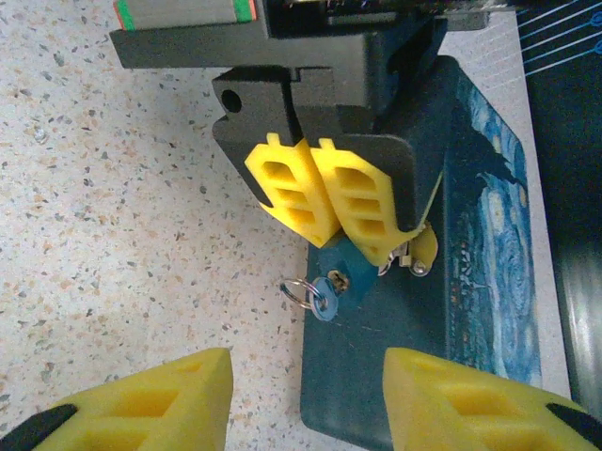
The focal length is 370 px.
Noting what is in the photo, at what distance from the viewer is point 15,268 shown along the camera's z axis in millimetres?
119

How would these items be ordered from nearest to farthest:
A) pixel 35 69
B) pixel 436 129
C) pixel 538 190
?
pixel 436 129
pixel 35 69
pixel 538 190

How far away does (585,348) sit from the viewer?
0.506m

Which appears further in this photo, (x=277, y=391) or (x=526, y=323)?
(x=526, y=323)

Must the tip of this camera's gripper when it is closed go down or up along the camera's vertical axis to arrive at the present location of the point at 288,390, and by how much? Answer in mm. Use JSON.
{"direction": "down", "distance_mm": 47}

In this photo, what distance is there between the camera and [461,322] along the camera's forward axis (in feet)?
0.473

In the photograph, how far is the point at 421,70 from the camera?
98 millimetres

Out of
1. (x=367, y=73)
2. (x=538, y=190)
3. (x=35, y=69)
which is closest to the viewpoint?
(x=367, y=73)

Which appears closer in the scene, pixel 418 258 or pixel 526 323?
pixel 418 258

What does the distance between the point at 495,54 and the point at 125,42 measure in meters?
0.487

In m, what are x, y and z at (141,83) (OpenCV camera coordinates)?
(-0.067, -0.061, 0.153)

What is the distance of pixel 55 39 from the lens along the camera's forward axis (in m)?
0.134

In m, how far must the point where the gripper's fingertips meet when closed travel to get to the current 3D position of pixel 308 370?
0.097

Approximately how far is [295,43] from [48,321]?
4.72 inches

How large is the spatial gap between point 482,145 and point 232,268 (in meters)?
0.135

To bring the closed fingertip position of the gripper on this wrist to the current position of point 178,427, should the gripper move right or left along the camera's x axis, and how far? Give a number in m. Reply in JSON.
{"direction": "left", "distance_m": 0.022}

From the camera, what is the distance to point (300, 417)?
7.42 inches

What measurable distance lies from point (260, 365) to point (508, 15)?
57.6cm

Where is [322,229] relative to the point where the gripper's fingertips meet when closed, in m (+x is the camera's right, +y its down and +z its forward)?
(0.005, -0.034, 0.031)

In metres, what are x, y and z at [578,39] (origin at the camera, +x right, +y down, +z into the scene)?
(0.376, -0.258, 0.496)

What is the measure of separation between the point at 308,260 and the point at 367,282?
0.073 metres

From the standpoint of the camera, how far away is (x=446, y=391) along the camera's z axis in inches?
2.79

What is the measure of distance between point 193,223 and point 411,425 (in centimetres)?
12.0

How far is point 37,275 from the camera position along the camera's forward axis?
0.122 meters

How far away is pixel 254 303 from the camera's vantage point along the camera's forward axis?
17.8cm

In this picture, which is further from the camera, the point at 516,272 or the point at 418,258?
the point at 516,272

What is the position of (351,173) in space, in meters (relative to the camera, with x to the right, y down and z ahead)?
(0.013, -0.015, 0.096)
